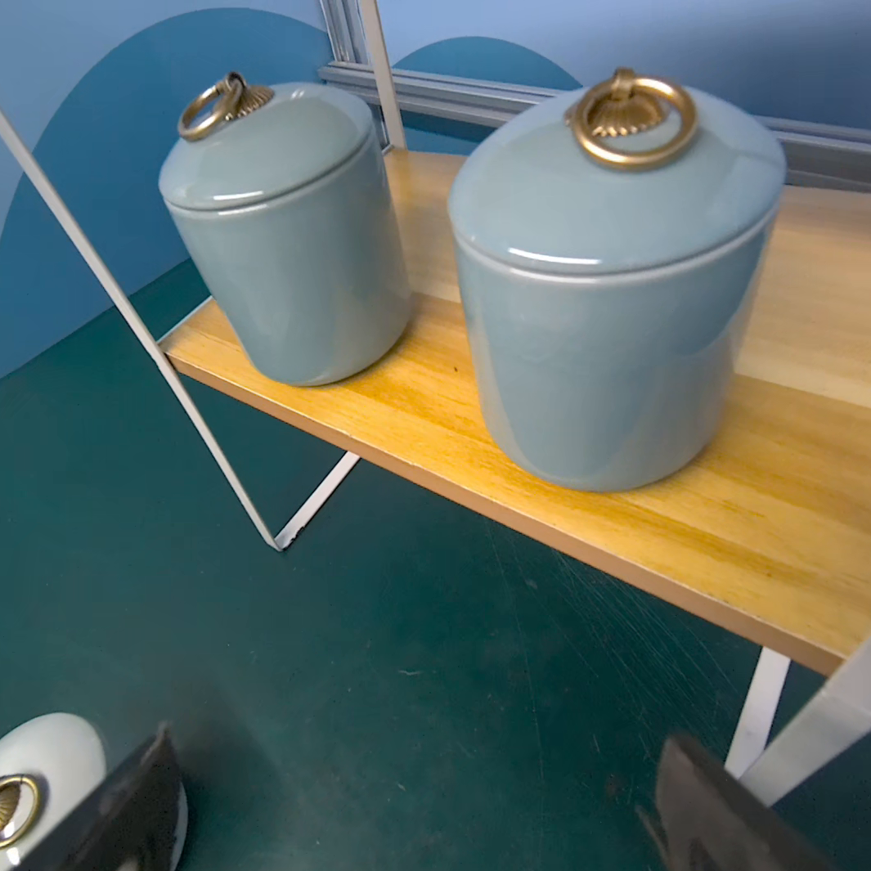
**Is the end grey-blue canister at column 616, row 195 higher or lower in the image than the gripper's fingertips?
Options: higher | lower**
higher

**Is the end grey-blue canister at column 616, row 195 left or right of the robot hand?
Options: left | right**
right

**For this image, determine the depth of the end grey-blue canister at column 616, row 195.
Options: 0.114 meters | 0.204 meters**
0.114 meters

